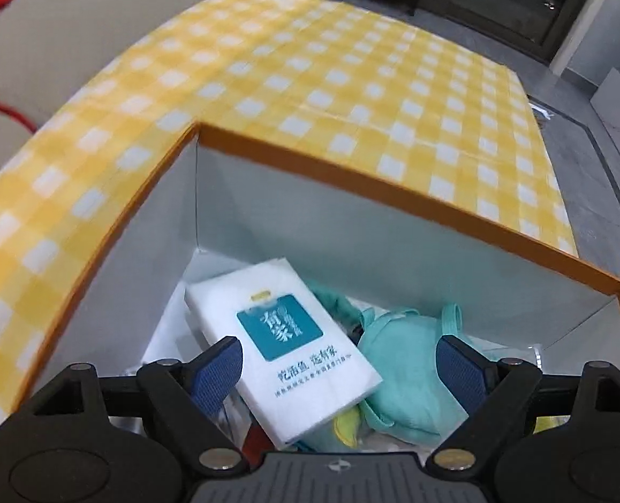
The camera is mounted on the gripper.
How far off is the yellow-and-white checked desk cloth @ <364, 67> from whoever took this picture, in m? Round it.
roughly 0.51 m

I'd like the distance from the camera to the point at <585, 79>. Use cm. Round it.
roughly 195 cm

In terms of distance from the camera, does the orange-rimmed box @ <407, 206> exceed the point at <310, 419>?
yes

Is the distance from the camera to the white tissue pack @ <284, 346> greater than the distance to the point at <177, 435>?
yes

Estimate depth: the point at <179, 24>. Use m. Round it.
roughly 0.49 m

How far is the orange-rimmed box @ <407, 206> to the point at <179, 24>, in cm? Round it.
roughly 49 cm

